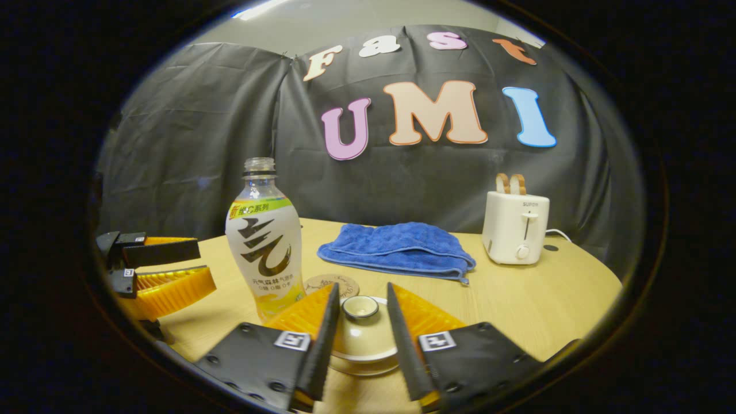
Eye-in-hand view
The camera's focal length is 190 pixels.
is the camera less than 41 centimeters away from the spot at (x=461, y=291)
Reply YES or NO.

YES

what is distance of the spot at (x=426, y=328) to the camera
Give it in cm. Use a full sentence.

The spot at (x=426, y=328) sits 7.3 centimeters from the camera.

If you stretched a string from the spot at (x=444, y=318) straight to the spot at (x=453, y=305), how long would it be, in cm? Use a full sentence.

The real-world distance between the spot at (x=444, y=318) and the spot at (x=453, y=305) is approximately 17.3 centimeters.

